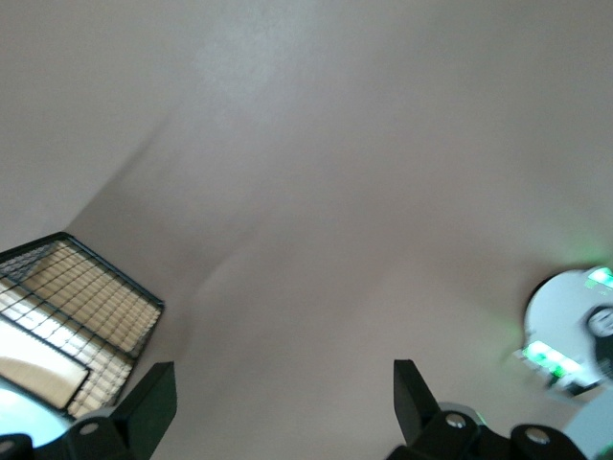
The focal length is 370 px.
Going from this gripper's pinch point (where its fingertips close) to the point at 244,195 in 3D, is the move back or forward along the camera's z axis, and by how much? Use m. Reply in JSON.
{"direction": "forward", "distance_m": 0.330}

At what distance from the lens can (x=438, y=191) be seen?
544 millimetres

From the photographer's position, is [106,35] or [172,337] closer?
[106,35]

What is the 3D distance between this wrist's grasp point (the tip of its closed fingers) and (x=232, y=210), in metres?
0.354

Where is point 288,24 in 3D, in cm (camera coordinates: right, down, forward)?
(-2.5, -26.0, 46.2)

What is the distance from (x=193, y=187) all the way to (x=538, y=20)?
535mm

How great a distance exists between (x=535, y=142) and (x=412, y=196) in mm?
213

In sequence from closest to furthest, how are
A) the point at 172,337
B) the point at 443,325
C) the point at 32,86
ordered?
1. the point at 32,86
2. the point at 172,337
3. the point at 443,325

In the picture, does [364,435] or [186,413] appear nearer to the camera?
[186,413]

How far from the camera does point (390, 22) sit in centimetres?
48.5

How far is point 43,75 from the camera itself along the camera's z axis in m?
0.426

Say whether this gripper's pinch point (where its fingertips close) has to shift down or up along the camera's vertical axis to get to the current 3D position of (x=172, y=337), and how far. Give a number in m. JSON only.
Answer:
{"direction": "down", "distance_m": 0.088}

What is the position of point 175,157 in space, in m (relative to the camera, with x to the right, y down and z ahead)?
(-0.169, -0.094, 0.469)

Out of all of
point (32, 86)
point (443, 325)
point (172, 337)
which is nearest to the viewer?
point (32, 86)

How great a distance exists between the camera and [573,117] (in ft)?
1.840

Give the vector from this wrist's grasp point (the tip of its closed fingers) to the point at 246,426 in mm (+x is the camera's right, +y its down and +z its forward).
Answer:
(-84, 237, 396)

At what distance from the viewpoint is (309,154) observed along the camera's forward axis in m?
0.499

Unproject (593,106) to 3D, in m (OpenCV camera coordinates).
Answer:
(0.437, -0.191, 0.563)

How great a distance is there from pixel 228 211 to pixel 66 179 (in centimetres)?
19.8

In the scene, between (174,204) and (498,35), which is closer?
(174,204)

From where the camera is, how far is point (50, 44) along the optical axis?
0.422 metres

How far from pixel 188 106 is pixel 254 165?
0.354 ft

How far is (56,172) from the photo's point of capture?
0.447 metres

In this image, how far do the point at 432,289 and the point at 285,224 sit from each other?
0.252 metres

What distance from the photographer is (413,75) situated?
1.652ft

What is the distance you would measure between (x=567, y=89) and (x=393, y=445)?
0.626 m

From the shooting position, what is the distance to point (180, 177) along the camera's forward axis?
475mm
